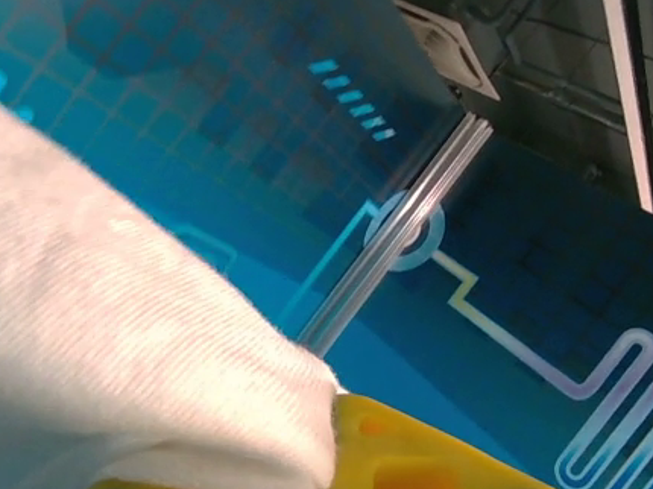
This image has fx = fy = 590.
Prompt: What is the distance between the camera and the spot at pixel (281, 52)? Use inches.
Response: It's roughly 22.5 inches from the lens.

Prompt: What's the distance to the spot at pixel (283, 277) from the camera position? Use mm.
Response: Somewhere near 762 millimetres.

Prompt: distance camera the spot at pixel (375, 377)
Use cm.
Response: 82.1 centimetres or so.

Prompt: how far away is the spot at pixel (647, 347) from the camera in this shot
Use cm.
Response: Roughly 69.3 centimetres.

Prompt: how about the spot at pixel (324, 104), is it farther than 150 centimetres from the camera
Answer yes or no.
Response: no

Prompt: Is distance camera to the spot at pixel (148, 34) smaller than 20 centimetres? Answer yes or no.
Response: no

